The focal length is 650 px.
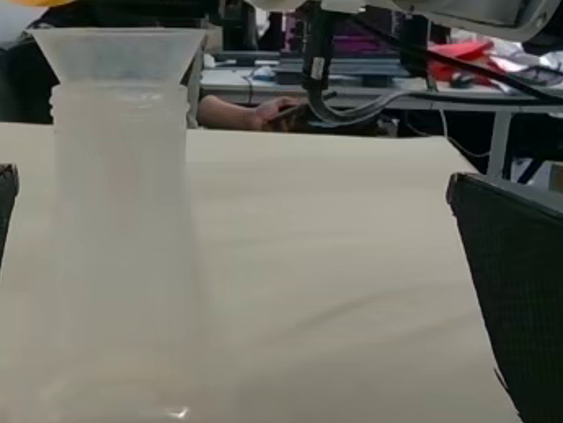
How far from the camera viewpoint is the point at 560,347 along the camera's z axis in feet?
0.261

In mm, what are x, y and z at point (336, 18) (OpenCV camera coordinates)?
(22, -77, 256)

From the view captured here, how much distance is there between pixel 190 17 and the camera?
0.252 metres

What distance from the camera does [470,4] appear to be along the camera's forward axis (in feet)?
1.012

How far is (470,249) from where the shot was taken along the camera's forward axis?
3.87 inches

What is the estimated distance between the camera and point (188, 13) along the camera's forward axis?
0.251 meters

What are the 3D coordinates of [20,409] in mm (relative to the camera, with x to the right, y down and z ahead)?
(-102, 77, 246)

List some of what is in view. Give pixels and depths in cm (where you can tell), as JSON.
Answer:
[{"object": "funnel", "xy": [119, 56], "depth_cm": 18.2}, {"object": "bottle", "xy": [123, 278]}]

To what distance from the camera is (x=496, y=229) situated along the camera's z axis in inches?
3.59

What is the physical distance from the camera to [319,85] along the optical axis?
0.283 meters

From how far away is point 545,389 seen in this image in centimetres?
8.2

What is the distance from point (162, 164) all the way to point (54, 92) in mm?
40
